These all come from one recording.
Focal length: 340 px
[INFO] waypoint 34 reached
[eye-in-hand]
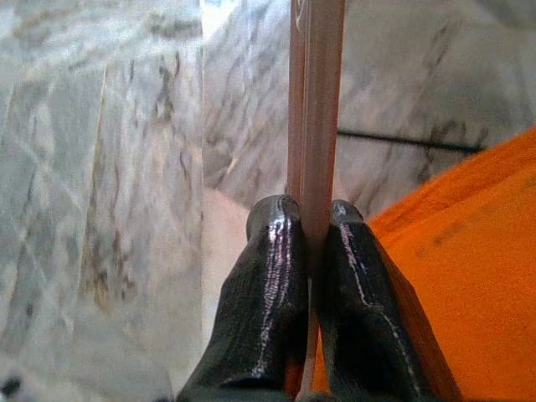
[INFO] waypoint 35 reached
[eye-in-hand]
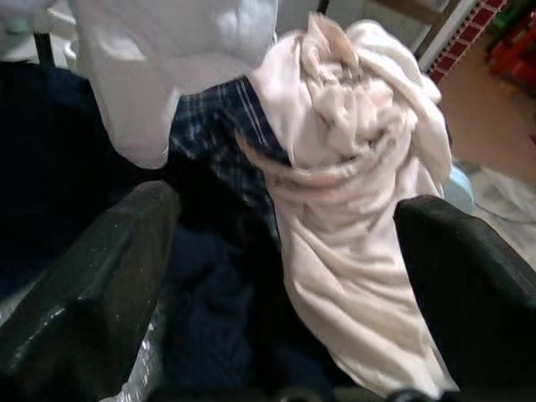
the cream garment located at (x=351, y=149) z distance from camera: 21.5 centimeters
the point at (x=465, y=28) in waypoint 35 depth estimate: 103.7 centimeters
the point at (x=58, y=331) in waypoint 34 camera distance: 80.3 centimeters
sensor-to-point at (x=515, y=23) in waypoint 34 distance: 90.0 centimeters
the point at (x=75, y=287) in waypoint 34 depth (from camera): 82.8 centimeters
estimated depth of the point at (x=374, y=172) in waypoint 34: 82.3 centimeters
